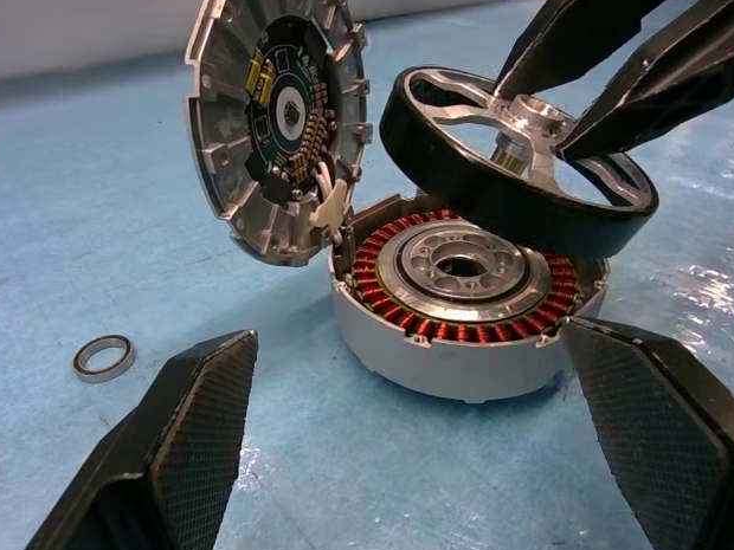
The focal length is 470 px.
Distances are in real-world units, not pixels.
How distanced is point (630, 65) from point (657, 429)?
0.272ft

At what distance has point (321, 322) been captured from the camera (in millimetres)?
180

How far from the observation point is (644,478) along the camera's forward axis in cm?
7.5

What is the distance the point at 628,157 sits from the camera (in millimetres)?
147

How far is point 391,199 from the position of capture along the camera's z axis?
191 mm

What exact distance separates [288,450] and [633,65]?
135 mm

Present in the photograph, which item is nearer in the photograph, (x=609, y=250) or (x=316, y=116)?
(x=609, y=250)

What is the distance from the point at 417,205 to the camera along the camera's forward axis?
19.6 centimetres

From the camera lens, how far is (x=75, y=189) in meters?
0.26

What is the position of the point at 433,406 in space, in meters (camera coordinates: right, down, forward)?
(0.022, 0.042, 0.150)

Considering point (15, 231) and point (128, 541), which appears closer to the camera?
point (128, 541)

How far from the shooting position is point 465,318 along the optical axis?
0.14 m

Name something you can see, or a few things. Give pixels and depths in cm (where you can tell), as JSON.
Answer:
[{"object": "motor housing", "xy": [461, 350], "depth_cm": 12.7}, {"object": "small metal ring", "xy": [102, 358]}]

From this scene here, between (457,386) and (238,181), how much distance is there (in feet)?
0.27

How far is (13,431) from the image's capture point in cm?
14.2

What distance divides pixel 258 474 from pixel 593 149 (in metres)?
0.13

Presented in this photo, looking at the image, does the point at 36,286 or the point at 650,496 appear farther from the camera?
the point at 36,286

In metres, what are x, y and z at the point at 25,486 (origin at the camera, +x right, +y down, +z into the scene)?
(-0.095, 0.059, 0.128)
